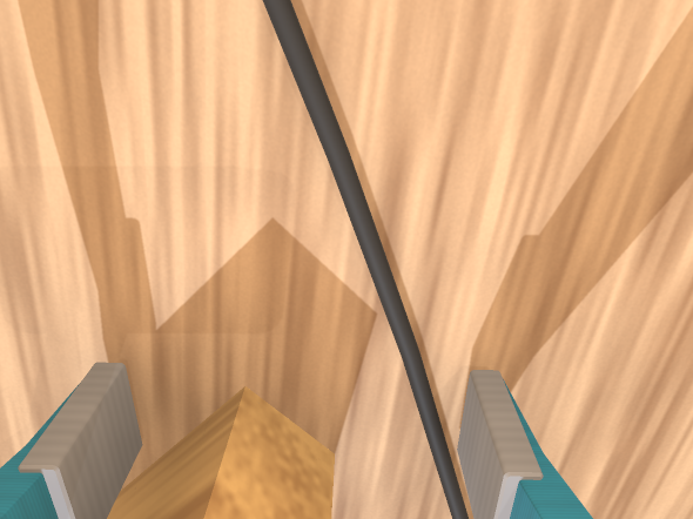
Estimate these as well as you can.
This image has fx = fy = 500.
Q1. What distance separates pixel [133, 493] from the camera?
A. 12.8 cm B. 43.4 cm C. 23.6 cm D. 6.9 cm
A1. A.

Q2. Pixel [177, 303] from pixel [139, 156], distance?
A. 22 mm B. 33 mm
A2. B.

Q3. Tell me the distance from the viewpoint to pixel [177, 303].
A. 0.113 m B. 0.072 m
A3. A.

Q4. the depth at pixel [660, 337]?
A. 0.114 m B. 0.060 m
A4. A.

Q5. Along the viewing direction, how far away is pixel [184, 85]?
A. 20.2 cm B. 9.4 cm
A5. B.

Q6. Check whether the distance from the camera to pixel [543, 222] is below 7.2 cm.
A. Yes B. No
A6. B.

